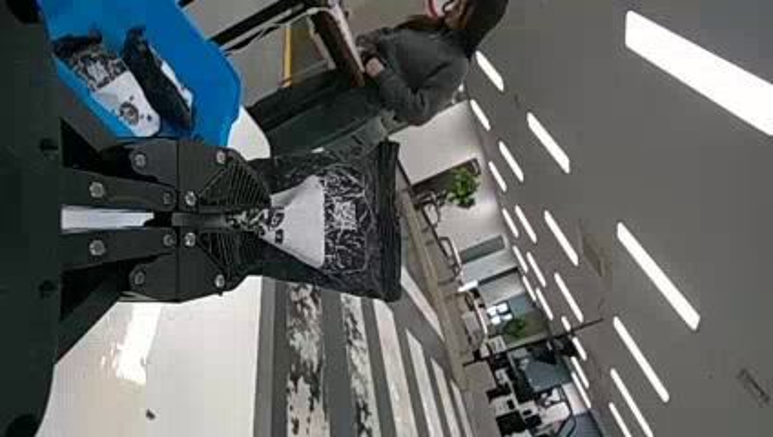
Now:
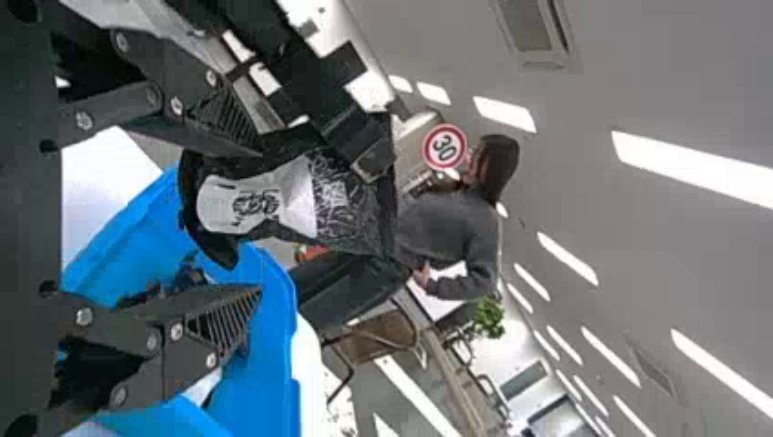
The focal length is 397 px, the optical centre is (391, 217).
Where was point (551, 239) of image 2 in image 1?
[537, 121]
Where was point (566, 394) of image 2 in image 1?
[516, 266]
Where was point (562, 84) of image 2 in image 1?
out of view
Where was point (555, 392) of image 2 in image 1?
[507, 263]
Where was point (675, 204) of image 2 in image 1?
[662, 103]
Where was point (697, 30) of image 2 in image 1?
out of view
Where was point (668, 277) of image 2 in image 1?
[632, 175]
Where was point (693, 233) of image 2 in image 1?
[668, 136]
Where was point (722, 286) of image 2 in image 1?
[675, 189]
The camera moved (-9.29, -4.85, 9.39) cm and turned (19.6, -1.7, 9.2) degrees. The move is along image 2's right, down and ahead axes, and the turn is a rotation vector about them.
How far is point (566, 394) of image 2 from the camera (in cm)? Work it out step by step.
In image 1: (516, 266)
Lens distortion: small
Corrected for the turn = (516, 266) rotated by (-19.6, 1.7, -9.2) degrees = (561, 391)
Parallax in x = 561 - 566 = -5 px, too small to triangulate
Estimated depth ≈ 701.1 cm
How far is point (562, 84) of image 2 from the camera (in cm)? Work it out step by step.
In image 1: out of view, so can't triangulate
Estimated depth ≈ 310.6 cm
